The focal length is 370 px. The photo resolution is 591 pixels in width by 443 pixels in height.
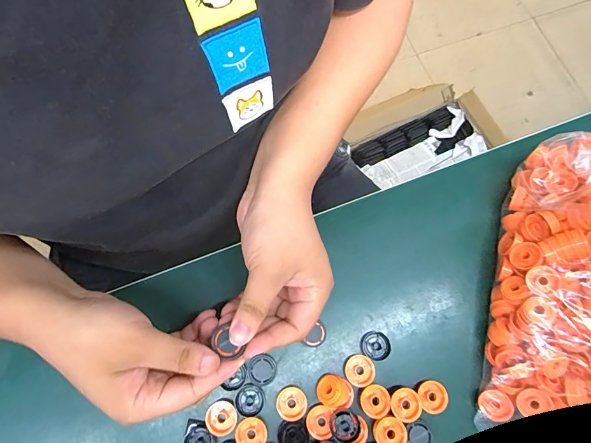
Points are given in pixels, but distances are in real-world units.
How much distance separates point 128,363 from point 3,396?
6.90 inches

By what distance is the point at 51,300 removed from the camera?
0.243m

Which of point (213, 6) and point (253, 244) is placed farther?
point (253, 244)

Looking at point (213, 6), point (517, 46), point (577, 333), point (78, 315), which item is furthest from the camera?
point (517, 46)

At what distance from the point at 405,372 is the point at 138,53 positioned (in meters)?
0.320

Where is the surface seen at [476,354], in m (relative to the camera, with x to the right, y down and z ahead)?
(0.166, 0.122, 0.338)

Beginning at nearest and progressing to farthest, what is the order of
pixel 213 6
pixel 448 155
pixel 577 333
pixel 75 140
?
pixel 213 6
pixel 75 140
pixel 577 333
pixel 448 155

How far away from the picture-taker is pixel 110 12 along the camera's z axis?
0.548ft

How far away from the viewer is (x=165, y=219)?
0.319 meters

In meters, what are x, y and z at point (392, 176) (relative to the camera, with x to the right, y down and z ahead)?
(0.266, -0.123, 1.009)

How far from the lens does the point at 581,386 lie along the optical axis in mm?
298

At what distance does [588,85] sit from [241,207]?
60.56 inches

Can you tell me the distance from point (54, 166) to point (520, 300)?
36.7cm

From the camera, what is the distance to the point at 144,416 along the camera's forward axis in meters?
0.242

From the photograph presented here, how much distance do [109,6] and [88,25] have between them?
1.3 centimetres

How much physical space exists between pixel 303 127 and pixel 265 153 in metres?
0.037

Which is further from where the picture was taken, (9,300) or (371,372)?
(371,372)

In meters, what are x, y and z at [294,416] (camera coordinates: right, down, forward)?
(-0.001, 0.166, 0.313)

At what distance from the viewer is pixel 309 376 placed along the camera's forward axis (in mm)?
330

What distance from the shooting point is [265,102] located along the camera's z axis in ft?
0.863

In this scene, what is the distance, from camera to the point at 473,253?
36.7 centimetres

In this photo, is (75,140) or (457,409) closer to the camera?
(75,140)

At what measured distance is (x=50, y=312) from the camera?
23.6 centimetres
